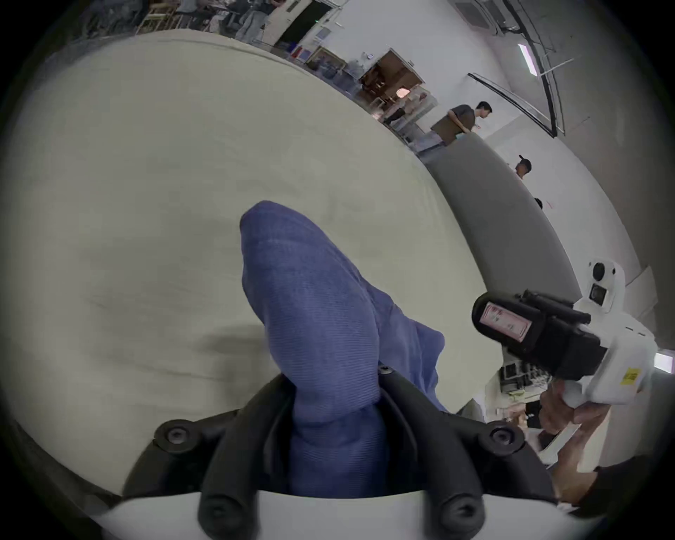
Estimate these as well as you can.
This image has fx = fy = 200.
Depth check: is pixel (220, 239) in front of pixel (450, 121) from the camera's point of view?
yes
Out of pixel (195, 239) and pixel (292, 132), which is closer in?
Pixel (195, 239) is closer to the camera.
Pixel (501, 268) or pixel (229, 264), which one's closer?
I'd say pixel (229, 264).
